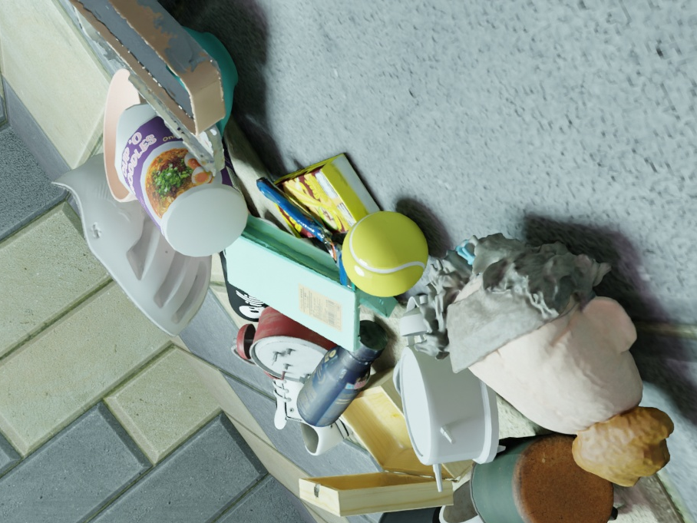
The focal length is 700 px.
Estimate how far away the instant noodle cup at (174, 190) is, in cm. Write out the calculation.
Edge pixels: (123, 111), (227, 246)
Real size ≈ 17.0 cm
Size in pixels = √((227 − 123)² + (246 − 111)²) = 170 px
Depth = focal length × real size ÷ size in pixels = 700 × 17.0 ÷ 170 = 70.0 cm
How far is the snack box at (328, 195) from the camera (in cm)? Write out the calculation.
Edge pixels: (286, 225), (369, 192)
Real size ≈ 8.0 cm
Size in pixels = √((369 − 286)² + (225 − 192)²) = 89 px
Depth = focal length × real size ÷ size in pixels = 700 × 8.0 ÷ 89 = 62.9 cm
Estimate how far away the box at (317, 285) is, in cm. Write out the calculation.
Edge pixels: (243, 231), (390, 314)
Real size ≈ 16.6 cm
Size in pixels = √((390 − 243)² + (314 − 231)²) = 169 px
Depth = focal length × real size ÷ size in pixels = 700 × 16.6 ÷ 169 = 68.8 cm
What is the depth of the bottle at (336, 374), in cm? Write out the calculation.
Edge pixels: (379, 324), (305, 423)
Real size ≈ 13.7 cm
Size in pixels = √((379 − 305)² + (423 − 324)²) = 124 px
Depth = focal length × real size ÷ size in pixels = 700 × 13.7 ÷ 124 = 77.3 cm
